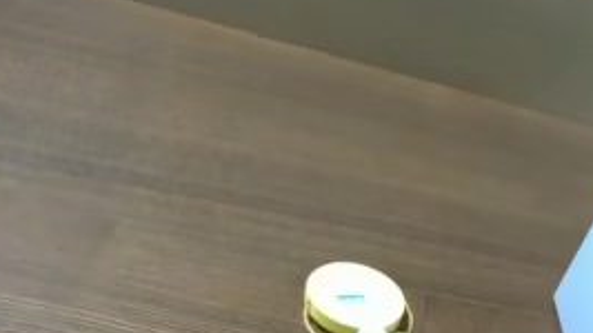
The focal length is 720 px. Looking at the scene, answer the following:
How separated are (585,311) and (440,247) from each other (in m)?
0.094

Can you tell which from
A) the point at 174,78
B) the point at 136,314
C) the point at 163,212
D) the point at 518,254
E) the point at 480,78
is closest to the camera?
the point at 136,314

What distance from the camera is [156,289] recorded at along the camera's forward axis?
34.4cm

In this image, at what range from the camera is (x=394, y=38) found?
593 millimetres

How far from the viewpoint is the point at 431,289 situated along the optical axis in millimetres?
382

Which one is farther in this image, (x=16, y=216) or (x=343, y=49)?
(x=343, y=49)

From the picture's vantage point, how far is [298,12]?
59.2 centimetres

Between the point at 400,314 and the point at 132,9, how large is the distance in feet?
1.178

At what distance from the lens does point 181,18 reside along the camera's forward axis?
0.600 metres

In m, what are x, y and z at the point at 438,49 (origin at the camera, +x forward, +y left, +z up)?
(0.594, -0.120, 0.098)

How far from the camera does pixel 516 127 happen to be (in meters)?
0.573

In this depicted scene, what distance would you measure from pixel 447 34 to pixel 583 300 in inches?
11.50

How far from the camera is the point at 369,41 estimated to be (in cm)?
59.7

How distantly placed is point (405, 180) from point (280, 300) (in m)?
0.150

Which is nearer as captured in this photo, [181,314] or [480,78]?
[181,314]

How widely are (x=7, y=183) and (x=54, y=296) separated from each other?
0.278 feet

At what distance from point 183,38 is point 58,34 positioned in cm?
8.8

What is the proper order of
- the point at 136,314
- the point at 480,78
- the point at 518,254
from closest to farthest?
the point at 136,314 < the point at 518,254 < the point at 480,78

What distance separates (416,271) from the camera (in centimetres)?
39.2

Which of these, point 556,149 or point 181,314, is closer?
point 181,314

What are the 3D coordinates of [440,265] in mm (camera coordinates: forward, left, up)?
(402, -82, -56)

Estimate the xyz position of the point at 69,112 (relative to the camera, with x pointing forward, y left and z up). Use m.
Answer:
(0.449, 0.131, 0.032)

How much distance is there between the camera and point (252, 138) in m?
0.471
